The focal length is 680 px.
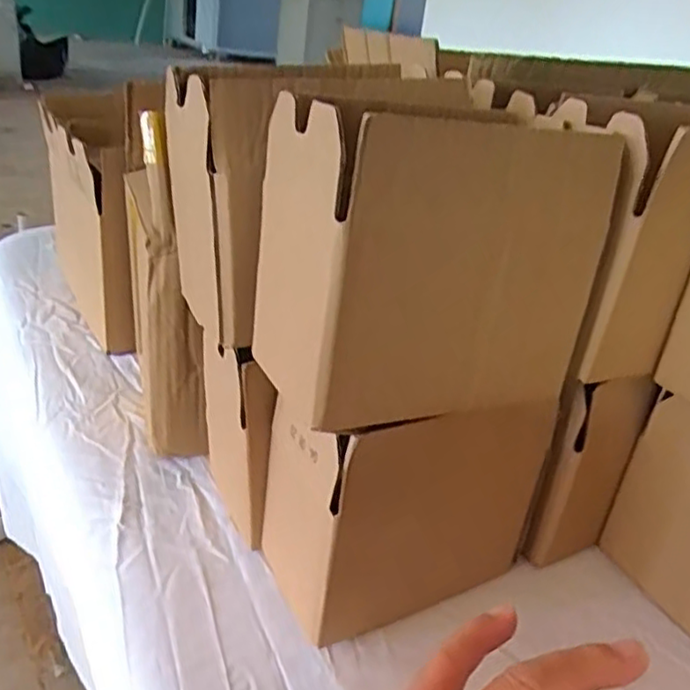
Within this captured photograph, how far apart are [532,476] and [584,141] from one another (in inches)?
8.93

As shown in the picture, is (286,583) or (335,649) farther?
(286,583)

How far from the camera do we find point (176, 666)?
1.405 feet

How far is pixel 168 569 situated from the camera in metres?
0.50

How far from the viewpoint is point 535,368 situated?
41.0cm

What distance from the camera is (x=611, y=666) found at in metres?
0.22

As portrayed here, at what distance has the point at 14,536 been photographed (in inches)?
43.37

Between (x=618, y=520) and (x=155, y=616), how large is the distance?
35.2cm

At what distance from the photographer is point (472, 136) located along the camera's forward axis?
326mm

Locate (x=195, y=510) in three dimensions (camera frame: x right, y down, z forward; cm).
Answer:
(-12.1, 13.4, 55.3)

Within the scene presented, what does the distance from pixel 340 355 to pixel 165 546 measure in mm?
266

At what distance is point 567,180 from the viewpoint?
14.18 inches

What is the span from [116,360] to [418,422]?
1.490 ft

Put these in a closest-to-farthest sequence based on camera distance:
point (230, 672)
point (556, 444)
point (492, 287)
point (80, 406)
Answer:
1. point (492, 287)
2. point (230, 672)
3. point (556, 444)
4. point (80, 406)

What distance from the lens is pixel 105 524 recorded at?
540 mm

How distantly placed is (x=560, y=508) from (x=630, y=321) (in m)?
0.15

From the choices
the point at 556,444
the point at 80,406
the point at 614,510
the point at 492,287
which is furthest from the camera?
the point at 80,406

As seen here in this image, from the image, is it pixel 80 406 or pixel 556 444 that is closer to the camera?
pixel 556 444

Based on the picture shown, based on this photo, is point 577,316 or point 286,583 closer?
point 577,316

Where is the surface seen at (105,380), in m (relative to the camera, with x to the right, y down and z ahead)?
(-0.252, 0.037, 0.714)

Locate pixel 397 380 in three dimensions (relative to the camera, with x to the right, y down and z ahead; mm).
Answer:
(28, 19, 368)

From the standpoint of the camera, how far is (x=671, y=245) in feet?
1.38

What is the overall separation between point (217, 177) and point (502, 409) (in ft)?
0.72
